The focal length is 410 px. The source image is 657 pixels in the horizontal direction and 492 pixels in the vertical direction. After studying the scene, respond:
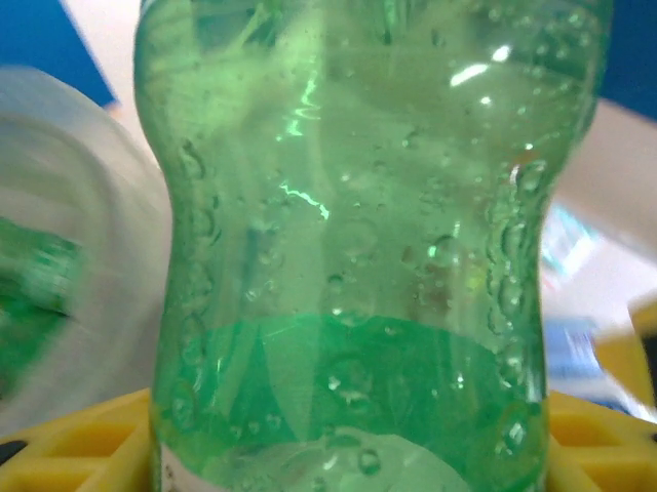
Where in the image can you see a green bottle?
(359, 257)

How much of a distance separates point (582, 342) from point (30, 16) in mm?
650

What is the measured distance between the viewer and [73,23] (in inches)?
16.72

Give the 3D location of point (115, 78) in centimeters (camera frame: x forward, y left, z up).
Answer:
(49.1, 26.2, 20.5)

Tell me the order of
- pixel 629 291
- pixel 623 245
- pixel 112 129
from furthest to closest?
pixel 623 245 > pixel 629 291 > pixel 112 129

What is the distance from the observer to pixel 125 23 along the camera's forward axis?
463 millimetres

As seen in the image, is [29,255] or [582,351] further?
[582,351]

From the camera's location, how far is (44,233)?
333 millimetres

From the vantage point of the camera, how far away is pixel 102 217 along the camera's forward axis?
23.0 centimetres

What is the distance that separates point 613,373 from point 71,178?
0.345 meters

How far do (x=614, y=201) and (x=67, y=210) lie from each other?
26.84 inches

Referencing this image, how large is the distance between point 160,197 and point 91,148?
0.166 ft

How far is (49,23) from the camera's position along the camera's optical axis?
1.343 feet

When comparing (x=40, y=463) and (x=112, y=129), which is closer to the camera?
(x=40, y=463)

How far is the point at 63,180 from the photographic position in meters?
0.290

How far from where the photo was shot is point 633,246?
54.8cm

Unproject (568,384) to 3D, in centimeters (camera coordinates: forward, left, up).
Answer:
(43.3, -25.9, -15.1)

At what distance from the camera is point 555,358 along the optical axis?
0.408 meters
